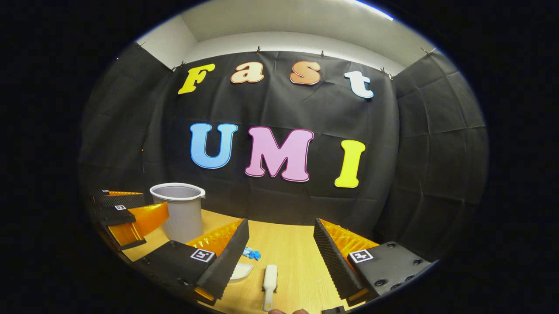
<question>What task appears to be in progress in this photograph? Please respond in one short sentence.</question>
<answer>Grippers appear to be handling small items on a wooden table, possibly to tidy them up.</answer>
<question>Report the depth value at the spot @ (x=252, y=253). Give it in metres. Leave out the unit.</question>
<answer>0.387</answer>
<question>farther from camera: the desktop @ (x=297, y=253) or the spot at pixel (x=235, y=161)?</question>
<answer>spot at pixel (x=235, y=161)</answer>
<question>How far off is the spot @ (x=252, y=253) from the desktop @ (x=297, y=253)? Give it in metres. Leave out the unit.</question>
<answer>0.172</answer>
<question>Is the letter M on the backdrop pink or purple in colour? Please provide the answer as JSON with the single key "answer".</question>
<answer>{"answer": "yes"}</answer>
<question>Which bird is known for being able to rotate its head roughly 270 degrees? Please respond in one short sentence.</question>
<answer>The owl is known for being able to rotate its head roughly 270 degrees.</answer>
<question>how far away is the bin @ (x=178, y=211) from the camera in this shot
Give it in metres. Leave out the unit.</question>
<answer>0.320</answer>
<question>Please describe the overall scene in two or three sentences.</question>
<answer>The photograph is a circular fisheye view of a light wooden table surrounded by dark cloth, on which large colourful letters are mounted. Black and orange gripper parts bearing small square markers extend into the view from the edges. A grey container stands towards the left, and a few small white and blue items lie on the table between the gripper jaws.</answer>
